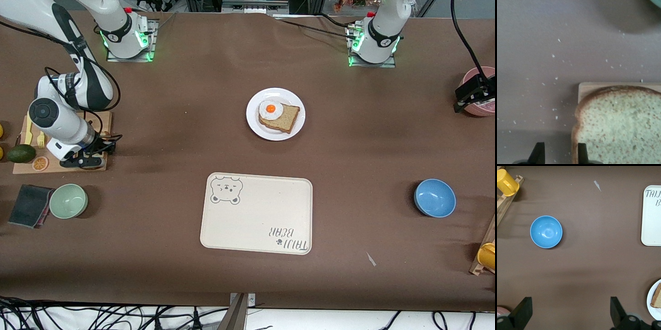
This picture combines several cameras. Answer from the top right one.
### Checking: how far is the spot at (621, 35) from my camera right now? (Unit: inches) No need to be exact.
Approx. 7 inches.

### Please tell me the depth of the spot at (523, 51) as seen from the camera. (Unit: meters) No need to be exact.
Approx. 0.18 meters.

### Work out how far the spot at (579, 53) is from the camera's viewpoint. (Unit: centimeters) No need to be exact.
Approx. 19 centimeters.

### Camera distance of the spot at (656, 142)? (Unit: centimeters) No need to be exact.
Approx. 18 centimeters.

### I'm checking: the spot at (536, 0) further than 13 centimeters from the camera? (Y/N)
Y.

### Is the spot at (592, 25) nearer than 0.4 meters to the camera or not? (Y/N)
Y.

